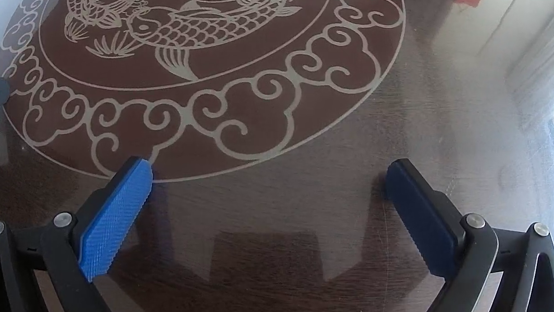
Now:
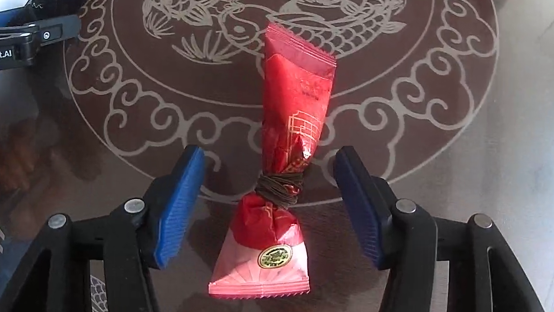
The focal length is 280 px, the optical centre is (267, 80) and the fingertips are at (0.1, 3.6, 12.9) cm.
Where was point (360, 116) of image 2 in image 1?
[252, 88]
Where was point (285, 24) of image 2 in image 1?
[184, 19]
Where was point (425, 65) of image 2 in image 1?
[321, 38]
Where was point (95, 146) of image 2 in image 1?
[16, 142]
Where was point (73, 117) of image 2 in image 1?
out of view
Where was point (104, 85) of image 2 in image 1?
[27, 87]
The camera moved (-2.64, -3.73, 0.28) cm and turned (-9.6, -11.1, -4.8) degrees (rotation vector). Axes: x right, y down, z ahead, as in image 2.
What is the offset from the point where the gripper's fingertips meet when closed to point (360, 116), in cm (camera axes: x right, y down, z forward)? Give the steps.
In image 1: (252, 88)
Lens distortion: small
With the camera's turn undone = (252, 88) rotated by (9.6, 11.1, 4.8) degrees = (308, 42)
Disparity in y = 42 - 116 = -74 px
Pixels from centre = 42 - 80 = -38 px
Depth = (focal length * move down - pixels from centre * move ahead) / disparity = (280 * (-3.73) - (-38) * 0.28) / (-74) = (-1044.4 - (-10.64)) / (-74) = -1033.76 / (-74) = 14.0 cm
Right of the camera: about 4.8 cm
Down from the camera: about 1.9 cm
Offset = (right, down, depth) - fingertips = (4.8, 1.9, 14.0) - (0.1, 3.6, 12.9) = (4.7, -1.7, 1.1) cm
If I closed now, would that point be between the fingertips? maybe
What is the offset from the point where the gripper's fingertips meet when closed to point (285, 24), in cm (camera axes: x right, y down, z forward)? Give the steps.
In image 1: (184, 19)
Lens distortion: small
With the camera's turn undone = (184, 19) rotated by (9.6, 11.1, 4.8) degrees = (245, -34)
Disparity in y = -34 - 24 = -58 px
Pixels from centre = -34 - 80 = -114 px
Depth = (focal length * move down - pixels from centre * move ahead) / disparity = (280 * (-3.73) - (-114) * 0.28) / (-58) = (-1044.4 - (-31.92)) / (-58) = -1012.48 / (-58) = 17.5 cm
Right of the camera = (x - centre x) * depth / focal length = (285 - 267) * 17.5 / 280 = 1.1 cm
Down from the camera = (y - centre y) * depth / focal length = (24 - 80) * 17.5 / 280 = -3.5 cm
Offset = (right, down, depth) - fingertips = (1.1, -3.5, 17.5) - (0.1, 3.6, 12.9) = (1.0, -7.1, 4.6) cm
If I closed now, would that point be between the fingertips? no
